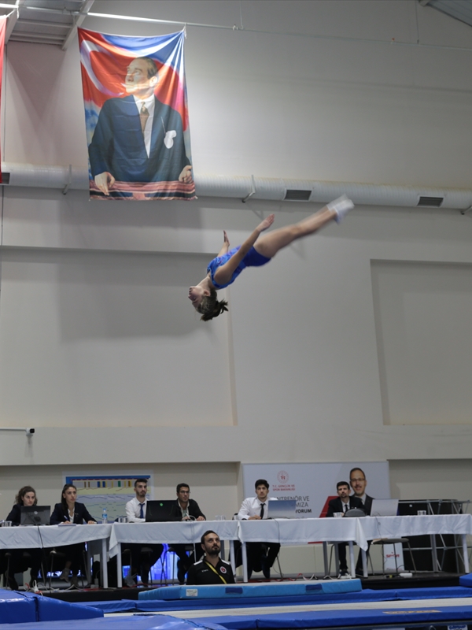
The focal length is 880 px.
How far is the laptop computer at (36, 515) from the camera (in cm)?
922.7
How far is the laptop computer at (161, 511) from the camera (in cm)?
966.4
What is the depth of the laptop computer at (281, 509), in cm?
982.8
